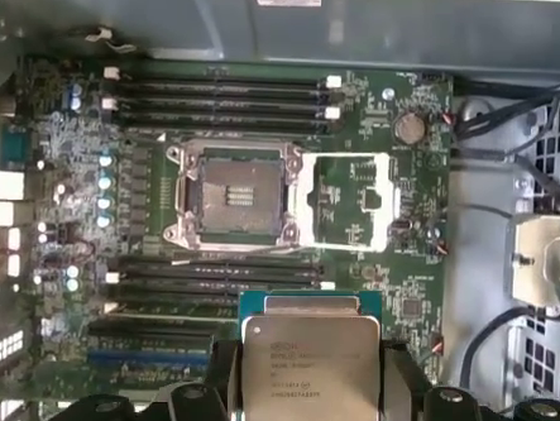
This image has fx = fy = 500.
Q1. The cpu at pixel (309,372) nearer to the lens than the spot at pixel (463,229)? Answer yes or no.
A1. yes

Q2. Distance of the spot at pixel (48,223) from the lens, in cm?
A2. about 34.1 cm

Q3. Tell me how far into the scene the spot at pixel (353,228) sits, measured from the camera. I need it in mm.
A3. about 348 mm

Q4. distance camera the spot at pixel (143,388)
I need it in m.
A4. about 0.306 m

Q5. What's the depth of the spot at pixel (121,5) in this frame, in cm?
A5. about 25.3 cm

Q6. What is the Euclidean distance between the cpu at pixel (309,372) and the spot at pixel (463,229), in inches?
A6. about 9.6 in

